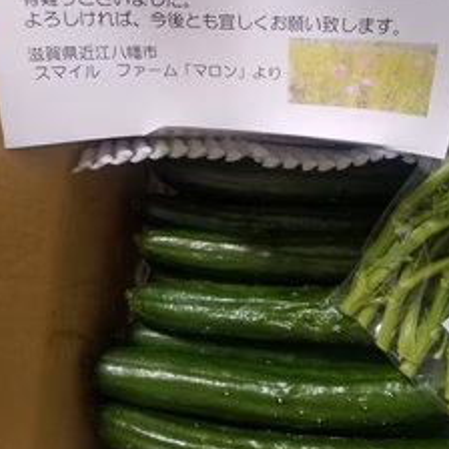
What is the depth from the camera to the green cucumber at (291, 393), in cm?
30.2
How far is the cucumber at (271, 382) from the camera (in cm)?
30.2
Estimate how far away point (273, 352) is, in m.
0.32
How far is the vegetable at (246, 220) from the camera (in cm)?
36.2
